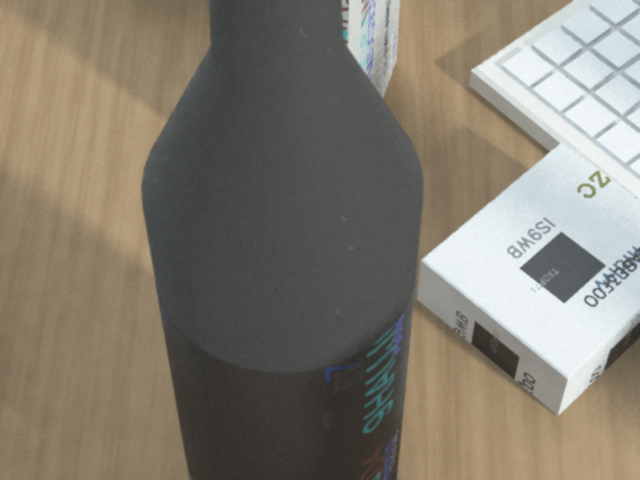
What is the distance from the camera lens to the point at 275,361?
0.388 meters

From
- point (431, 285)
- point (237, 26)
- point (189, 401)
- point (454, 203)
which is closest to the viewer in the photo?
point (237, 26)

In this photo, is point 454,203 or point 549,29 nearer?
point 454,203

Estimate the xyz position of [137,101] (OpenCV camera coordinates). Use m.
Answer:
(-0.082, -0.063, 0.647)

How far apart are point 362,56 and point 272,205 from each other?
0.229 metres

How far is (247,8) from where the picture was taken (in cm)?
31.2

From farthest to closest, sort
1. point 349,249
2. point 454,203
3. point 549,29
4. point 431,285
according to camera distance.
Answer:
1. point 549,29
2. point 454,203
3. point 431,285
4. point 349,249

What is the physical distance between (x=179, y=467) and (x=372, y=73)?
7.21 inches

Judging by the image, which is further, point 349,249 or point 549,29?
point 549,29

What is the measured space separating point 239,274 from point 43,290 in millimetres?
246

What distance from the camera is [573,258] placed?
56.1 cm

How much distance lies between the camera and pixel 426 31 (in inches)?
26.45

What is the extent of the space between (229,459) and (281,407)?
0.045 meters

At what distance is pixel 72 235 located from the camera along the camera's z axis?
23.78 inches

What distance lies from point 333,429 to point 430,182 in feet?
0.709

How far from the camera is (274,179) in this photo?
345 millimetres

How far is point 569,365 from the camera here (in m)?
0.532

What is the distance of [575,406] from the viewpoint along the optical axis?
0.556 m

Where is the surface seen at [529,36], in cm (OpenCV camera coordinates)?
(9.5, -9.2, 65.1)

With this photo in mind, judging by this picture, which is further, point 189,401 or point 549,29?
point 549,29

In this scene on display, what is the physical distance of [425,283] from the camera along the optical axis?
57.0 cm

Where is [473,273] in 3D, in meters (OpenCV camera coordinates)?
(0.060, 0.013, 0.557)

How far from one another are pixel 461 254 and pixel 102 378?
0.490 ft
